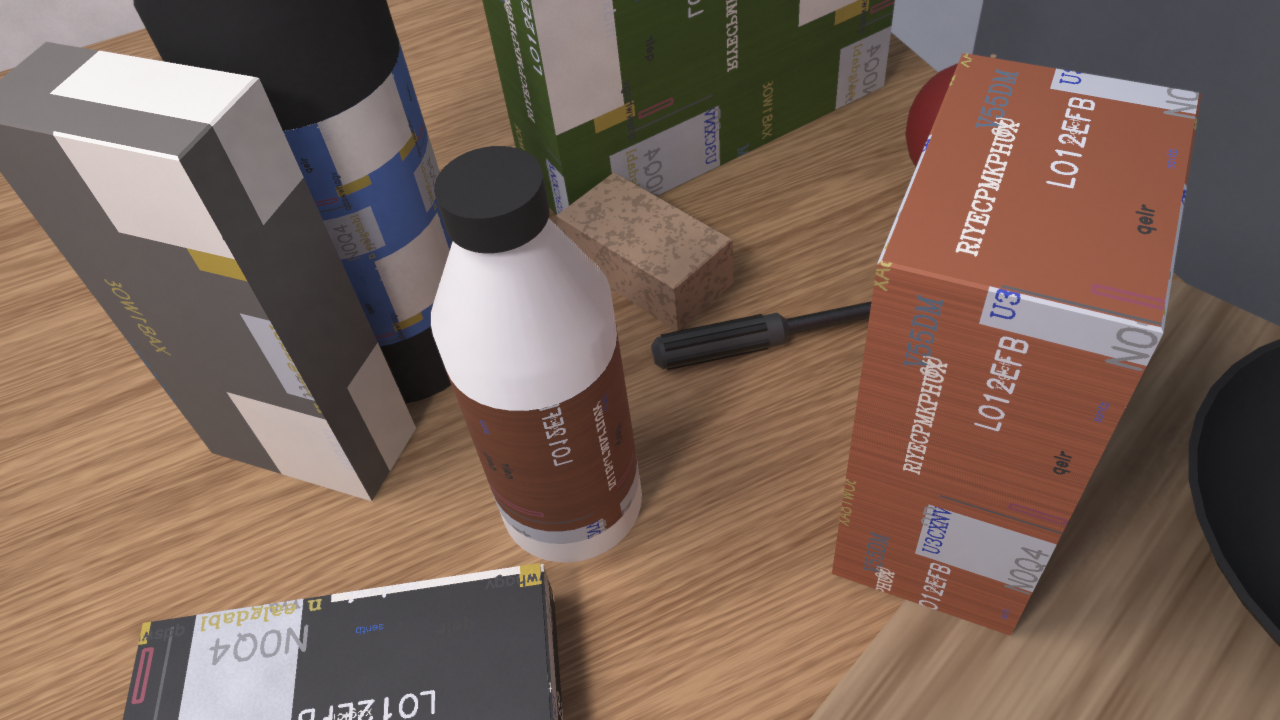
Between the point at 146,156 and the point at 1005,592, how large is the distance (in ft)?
0.968

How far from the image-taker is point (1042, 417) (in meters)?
0.257

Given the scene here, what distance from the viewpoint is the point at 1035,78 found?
280 mm

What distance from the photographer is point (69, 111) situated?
0.939 feet

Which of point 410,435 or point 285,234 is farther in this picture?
point 410,435

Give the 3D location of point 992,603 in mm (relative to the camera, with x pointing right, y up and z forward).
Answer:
(120, -83, 336)

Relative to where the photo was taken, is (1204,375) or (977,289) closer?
(977,289)

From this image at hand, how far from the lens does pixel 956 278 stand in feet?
0.771

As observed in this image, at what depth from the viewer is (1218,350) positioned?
419mm

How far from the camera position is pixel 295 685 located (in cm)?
33.1

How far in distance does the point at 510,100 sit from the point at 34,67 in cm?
22.1

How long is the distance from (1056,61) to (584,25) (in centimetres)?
68.2

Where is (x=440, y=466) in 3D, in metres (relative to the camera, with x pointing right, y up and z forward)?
(-0.084, -0.045, 0.416)

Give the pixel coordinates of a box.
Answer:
[1009, 328]

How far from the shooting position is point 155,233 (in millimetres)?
303

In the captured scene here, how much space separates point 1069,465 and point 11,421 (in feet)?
1.454

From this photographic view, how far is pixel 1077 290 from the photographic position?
229 millimetres

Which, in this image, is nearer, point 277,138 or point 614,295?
point 277,138
